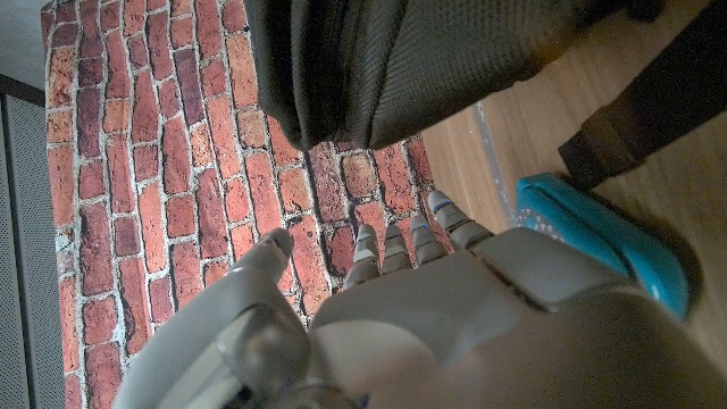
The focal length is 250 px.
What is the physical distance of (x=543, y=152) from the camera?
171mm

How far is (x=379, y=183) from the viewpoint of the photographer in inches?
20.37

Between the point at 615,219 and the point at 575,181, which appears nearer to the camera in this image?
the point at 615,219

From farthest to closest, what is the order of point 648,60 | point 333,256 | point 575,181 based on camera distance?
point 333,256
point 575,181
point 648,60

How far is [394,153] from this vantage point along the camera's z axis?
1.716ft

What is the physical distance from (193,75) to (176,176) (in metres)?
0.231

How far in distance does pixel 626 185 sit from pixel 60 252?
895mm

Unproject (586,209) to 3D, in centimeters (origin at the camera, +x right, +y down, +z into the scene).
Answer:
(11.5, -0.1, 12.7)

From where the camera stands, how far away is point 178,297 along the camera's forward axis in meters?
0.532

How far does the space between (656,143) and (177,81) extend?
807 millimetres

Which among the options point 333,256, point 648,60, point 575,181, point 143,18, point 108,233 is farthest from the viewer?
point 143,18

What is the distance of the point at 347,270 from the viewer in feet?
1.639

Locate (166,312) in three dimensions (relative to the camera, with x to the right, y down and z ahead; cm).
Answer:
(-40.4, 19.7, 53.4)

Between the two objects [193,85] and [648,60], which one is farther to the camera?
[193,85]

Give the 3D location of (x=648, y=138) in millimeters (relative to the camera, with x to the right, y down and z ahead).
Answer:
(119, -28, 104)

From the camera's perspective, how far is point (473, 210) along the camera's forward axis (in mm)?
334

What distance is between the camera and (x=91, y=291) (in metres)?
0.546

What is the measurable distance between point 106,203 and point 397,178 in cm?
66.4

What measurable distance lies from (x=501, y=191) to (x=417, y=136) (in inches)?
12.11

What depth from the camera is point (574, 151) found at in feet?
0.452

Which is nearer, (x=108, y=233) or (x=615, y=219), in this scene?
(x=615, y=219)

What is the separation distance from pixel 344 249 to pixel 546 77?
407mm

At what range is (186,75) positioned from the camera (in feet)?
2.016
